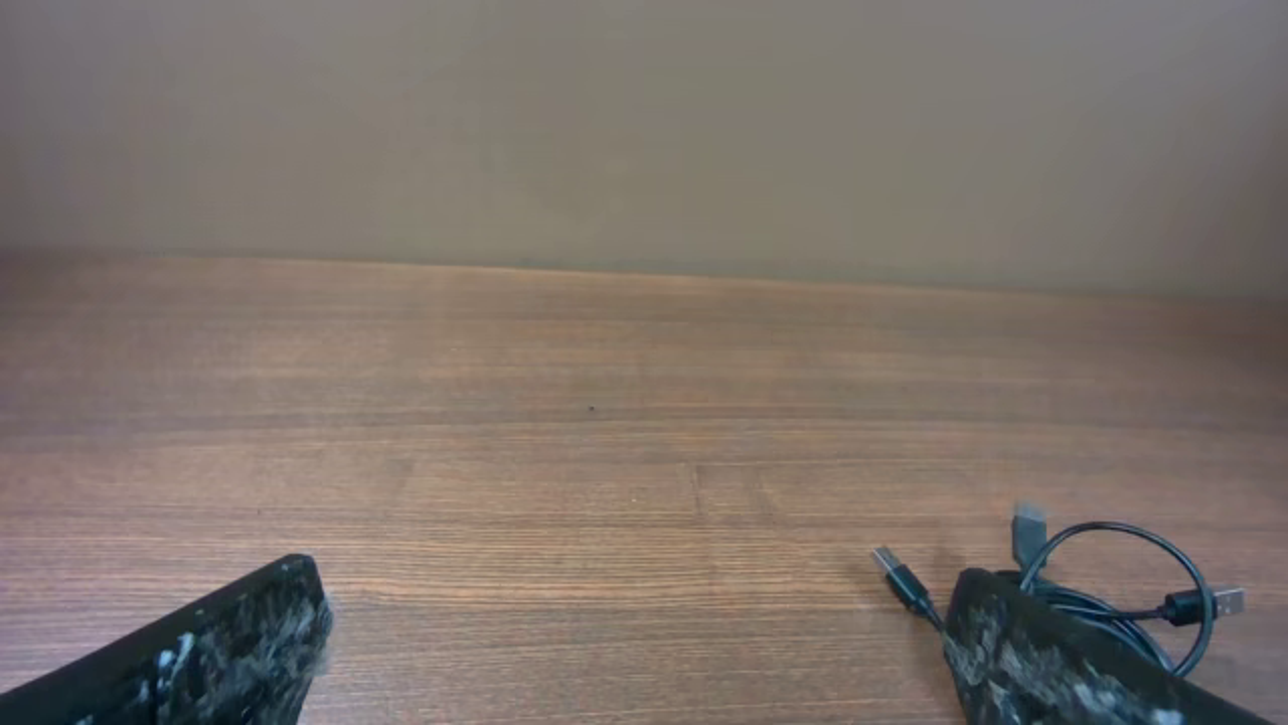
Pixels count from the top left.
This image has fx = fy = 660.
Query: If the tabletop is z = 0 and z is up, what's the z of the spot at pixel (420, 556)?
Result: ~0.0 inches
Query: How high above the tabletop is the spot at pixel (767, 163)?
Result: ~4.2 inches
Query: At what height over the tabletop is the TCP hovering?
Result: ~6.9 inches
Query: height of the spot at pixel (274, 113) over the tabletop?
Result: ~5.0 inches
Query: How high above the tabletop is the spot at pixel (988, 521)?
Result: ~0.0 inches
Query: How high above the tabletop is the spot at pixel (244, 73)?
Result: ~6.2 inches
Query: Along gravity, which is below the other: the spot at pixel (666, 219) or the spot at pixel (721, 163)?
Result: the spot at pixel (666, 219)
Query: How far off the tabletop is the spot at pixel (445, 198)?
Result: ~2.3 inches
